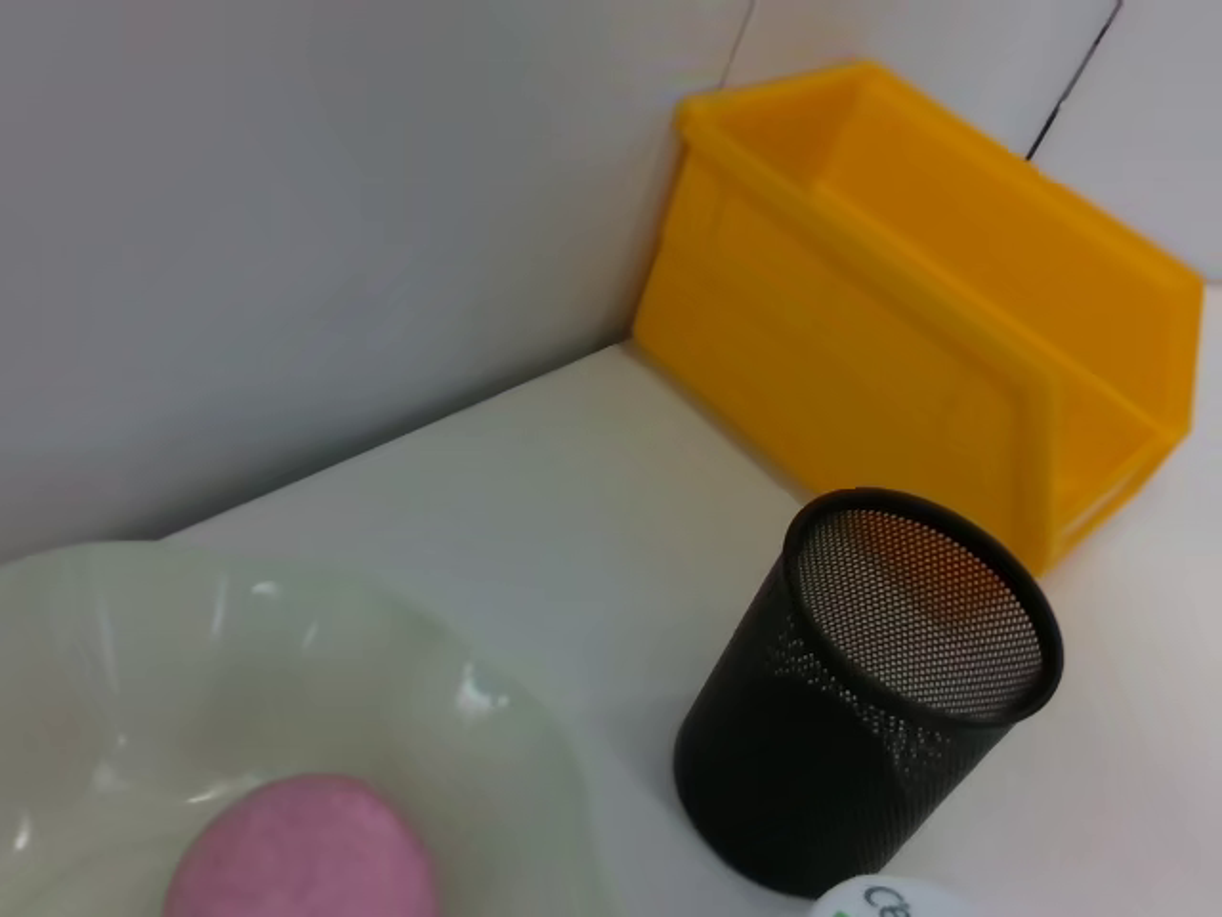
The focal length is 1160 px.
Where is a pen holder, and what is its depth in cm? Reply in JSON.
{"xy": [860, 747], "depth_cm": 31.7}
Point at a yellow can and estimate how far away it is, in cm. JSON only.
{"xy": [898, 325], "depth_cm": 43.7}
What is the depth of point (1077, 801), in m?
0.426
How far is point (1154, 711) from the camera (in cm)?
47.0
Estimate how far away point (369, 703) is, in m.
0.334
